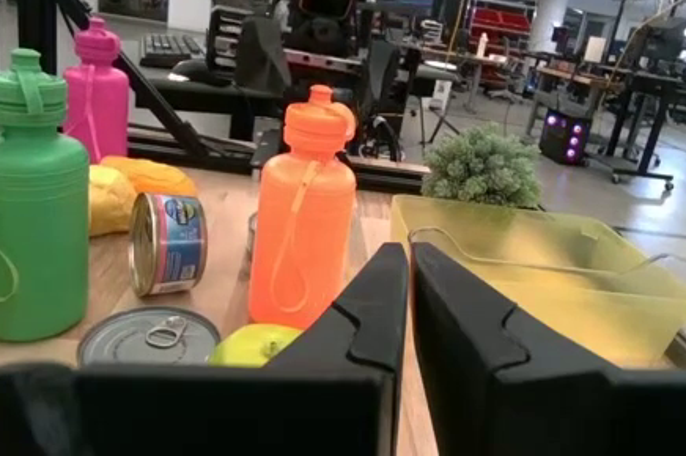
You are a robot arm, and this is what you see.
- If this picture were rotated 90 degrees clockwise, which of the green apple or the orange bottle near (307,181) would be further left? Answer in JSON.
- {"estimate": "the green apple"}
- Suppose the photo is turned upside down. Does the orange bottle near (307,181) end up nearer the top than the green apple? Answer in JSON.
- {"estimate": "no"}
- Suppose the orange bottle near (307,181) were carried across to the other side of the gripper. Would the gripper then be to the right of it, as the camera sees it? Answer in JSON.
- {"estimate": "no"}
